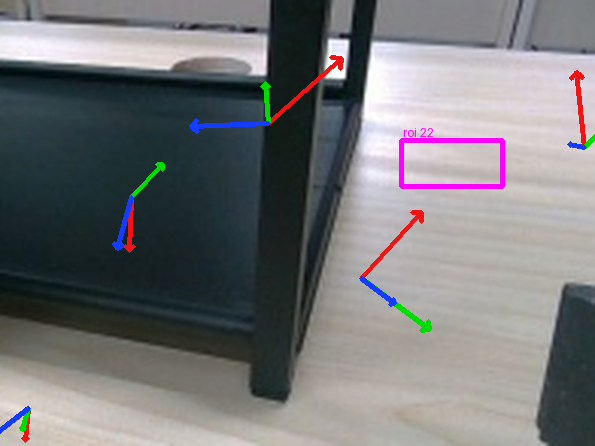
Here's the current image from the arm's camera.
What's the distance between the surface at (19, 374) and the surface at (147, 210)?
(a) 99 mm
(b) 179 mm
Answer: a
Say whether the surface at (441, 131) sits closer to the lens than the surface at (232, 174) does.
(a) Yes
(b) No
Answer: b
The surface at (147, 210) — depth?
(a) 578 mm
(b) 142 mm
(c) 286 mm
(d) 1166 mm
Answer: c
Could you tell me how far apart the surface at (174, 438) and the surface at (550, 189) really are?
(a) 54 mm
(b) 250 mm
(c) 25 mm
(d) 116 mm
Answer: b
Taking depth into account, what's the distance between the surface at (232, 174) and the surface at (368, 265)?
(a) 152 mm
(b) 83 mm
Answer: b
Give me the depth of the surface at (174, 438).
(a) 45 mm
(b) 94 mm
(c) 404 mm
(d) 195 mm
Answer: d
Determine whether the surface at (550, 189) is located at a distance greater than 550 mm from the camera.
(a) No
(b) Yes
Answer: a
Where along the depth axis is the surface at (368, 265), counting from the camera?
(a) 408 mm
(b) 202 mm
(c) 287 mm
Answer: c
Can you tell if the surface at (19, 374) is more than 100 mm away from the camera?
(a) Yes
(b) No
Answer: a
